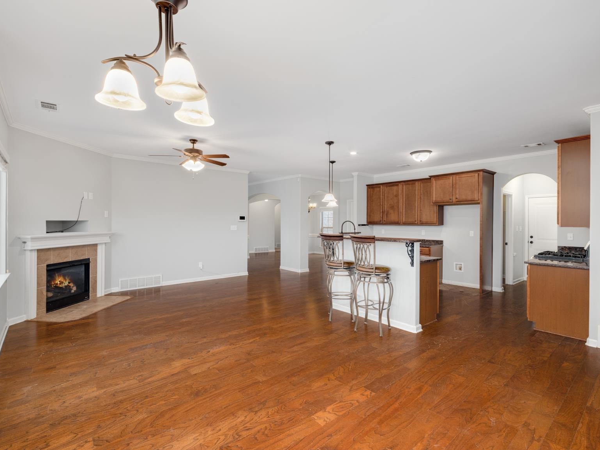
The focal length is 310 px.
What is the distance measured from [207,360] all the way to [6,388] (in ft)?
5.02

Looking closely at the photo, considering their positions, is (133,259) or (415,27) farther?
(133,259)

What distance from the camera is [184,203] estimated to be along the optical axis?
6739mm

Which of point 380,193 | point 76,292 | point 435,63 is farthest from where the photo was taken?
point 380,193

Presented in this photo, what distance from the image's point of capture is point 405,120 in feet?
12.4

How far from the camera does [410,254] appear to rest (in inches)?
149

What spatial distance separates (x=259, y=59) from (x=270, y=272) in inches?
248

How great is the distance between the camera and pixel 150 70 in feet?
8.51

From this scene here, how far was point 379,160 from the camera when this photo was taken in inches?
244

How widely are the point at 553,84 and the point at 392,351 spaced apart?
9.60 feet

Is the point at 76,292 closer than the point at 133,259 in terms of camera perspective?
Yes

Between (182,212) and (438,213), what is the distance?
17.8 ft

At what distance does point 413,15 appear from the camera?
188 centimetres

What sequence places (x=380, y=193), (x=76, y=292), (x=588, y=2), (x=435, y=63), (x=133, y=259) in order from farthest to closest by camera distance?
(x=380, y=193) → (x=133, y=259) → (x=76, y=292) → (x=435, y=63) → (x=588, y=2)

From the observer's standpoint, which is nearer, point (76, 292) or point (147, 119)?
point (147, 119)

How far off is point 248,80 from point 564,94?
3.01 metres

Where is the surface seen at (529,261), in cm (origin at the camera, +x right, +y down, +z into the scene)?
(286, 45, 384)

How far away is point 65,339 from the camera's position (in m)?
3.58

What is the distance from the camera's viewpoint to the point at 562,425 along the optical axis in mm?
2045

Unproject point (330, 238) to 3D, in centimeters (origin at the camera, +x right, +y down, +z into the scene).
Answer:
(42, 18, 420)

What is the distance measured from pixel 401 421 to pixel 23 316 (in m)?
4.92

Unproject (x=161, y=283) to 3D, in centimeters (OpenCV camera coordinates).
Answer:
(-283, 120, 646)

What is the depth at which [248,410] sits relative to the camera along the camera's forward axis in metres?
2.25
